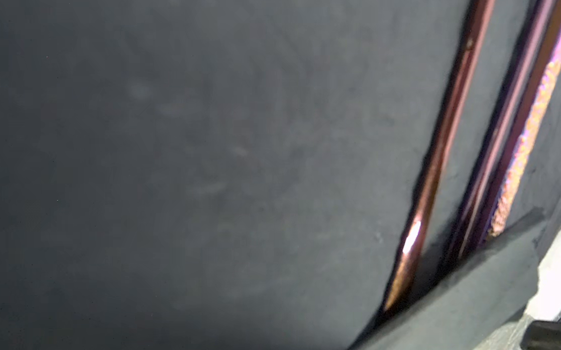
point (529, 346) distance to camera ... 4 in
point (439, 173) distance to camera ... 3 in
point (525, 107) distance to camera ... 3 in
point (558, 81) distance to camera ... 4 in
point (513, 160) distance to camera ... 4 in
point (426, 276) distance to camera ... 4 in
